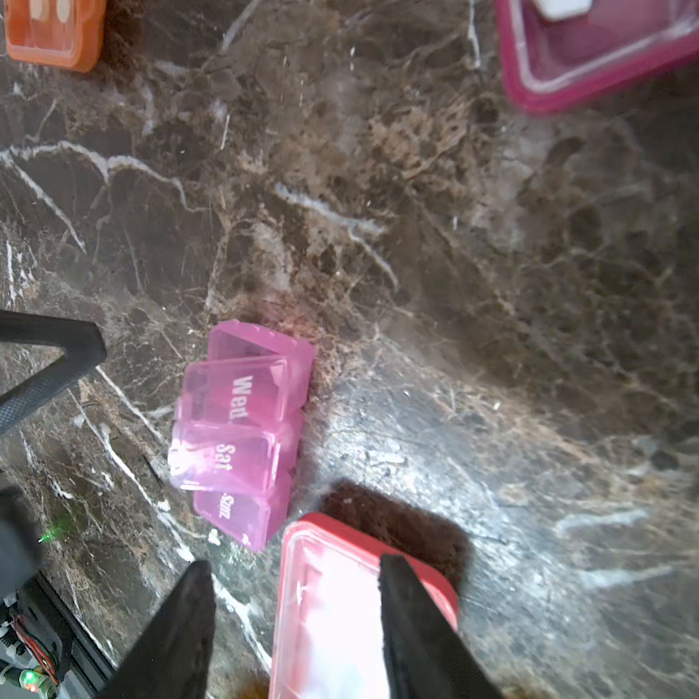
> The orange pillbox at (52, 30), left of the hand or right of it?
Left.
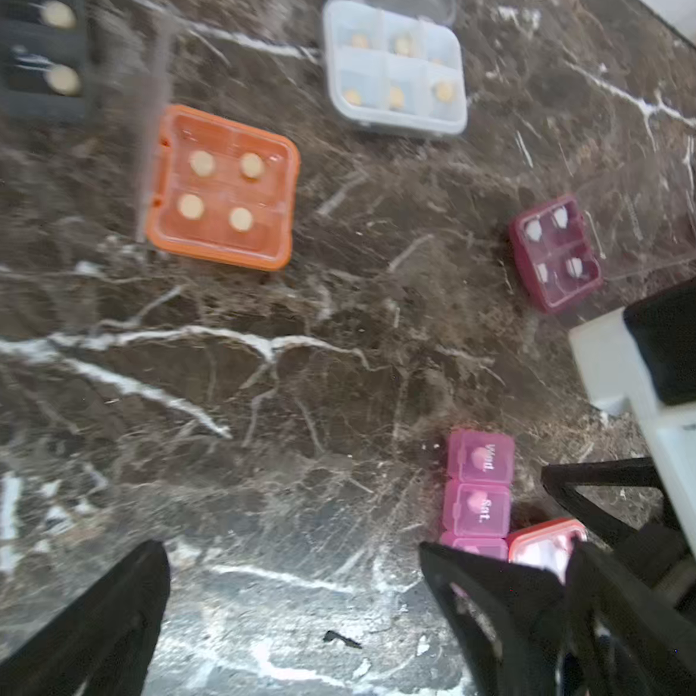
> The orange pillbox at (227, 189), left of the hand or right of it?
Left.
